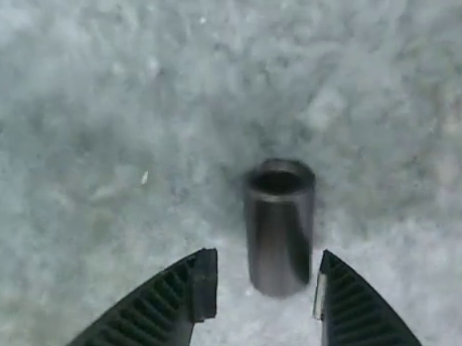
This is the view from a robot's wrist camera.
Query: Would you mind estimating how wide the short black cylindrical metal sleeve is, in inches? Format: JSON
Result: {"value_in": 0.7}
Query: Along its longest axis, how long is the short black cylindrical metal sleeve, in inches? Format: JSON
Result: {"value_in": 1.5}
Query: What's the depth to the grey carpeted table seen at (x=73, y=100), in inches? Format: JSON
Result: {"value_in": 4.2}
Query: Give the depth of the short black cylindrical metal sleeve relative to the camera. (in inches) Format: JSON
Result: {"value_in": 4.3}
